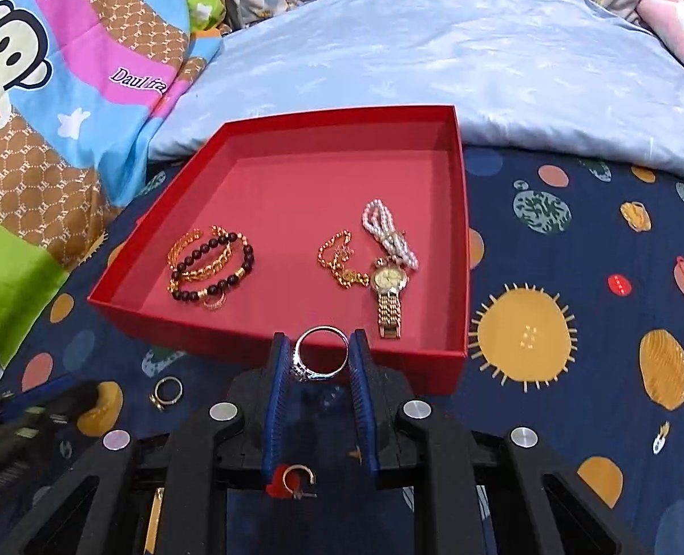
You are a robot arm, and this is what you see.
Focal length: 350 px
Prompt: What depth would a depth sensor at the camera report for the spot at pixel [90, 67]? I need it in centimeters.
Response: 39.3 centimeters

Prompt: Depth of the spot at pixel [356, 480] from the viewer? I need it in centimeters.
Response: 15.7 centimeters

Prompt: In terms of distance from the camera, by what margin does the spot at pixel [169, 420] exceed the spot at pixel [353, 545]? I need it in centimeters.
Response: 5.5 centimeters

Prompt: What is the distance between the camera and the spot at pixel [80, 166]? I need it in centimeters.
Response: 36.7 centimeters

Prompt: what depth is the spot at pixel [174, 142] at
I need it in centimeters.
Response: 38.0 centimeters

